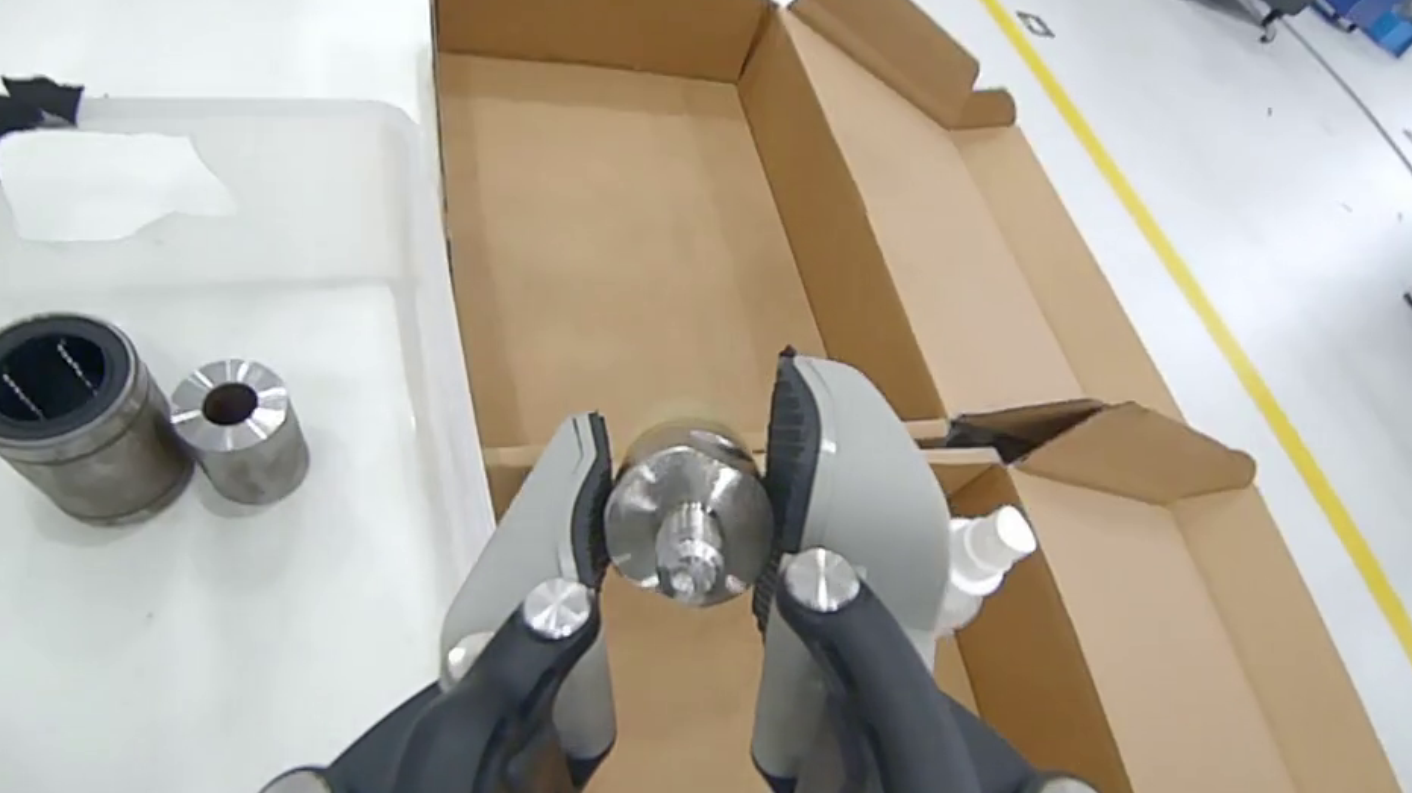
Q1. Estimate the actual length of the smaller steel bushing located at x=246, y=426. Report lengths in mm.
A1. ~61 mm

Q2. Tell me how far into the scene the dark bearing sleeve located at x=70, y=419 sits, measured from the camera. Report lengths in mm.
A2. ~226 mm

Q3. How far is the dark bearing sleeve located at x=70, y=419 located from the smaller steel bushing located at x=246, y=426 in mm?
A3. ~50 mm

